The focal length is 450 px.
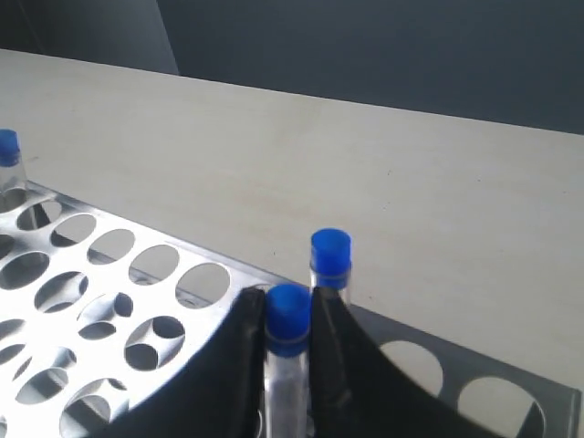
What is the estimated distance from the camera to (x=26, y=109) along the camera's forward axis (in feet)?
1.747

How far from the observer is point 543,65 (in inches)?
24.50

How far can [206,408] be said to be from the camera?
0.066 m

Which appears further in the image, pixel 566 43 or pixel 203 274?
pixel 566 43

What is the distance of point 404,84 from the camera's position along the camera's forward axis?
753 millimetres

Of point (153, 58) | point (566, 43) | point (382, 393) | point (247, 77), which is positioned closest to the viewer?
point (382, 393)

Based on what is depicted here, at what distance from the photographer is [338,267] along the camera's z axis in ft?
0.414

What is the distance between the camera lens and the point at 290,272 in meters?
0.283

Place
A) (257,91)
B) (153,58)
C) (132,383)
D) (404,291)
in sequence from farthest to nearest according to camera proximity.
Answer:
(153,58), (257,91), (404,291), (132,383)

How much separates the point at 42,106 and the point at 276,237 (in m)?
0.385

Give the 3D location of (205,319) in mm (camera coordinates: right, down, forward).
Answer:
(-30, 42, 157)

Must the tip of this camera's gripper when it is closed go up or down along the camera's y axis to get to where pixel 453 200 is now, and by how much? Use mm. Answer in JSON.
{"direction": "up", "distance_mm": 31}

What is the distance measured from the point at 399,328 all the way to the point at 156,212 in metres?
0.248

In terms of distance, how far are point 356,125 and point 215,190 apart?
145 mm

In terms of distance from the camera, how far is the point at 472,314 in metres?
0.244

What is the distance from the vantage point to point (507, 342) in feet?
0.752

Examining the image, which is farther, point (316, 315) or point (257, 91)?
point (257, 91)

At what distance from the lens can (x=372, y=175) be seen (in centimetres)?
35.2

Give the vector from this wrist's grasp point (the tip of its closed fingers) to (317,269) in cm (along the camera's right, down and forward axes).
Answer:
(0.8, -1.2, 0.8)

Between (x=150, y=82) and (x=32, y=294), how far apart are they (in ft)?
1.377

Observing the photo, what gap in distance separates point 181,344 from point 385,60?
68.1 cm

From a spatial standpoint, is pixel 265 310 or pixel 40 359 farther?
pixel 40 359

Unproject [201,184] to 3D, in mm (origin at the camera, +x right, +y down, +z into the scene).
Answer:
(-73, -12, 369)

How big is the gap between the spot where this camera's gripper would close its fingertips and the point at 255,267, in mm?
53

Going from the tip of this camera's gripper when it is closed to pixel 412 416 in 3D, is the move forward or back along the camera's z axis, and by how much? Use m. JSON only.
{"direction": "back", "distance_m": 0.056}

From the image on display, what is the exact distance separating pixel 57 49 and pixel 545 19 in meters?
1.261

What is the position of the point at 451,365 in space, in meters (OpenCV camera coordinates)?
(0.046, 0.048, 0.130)
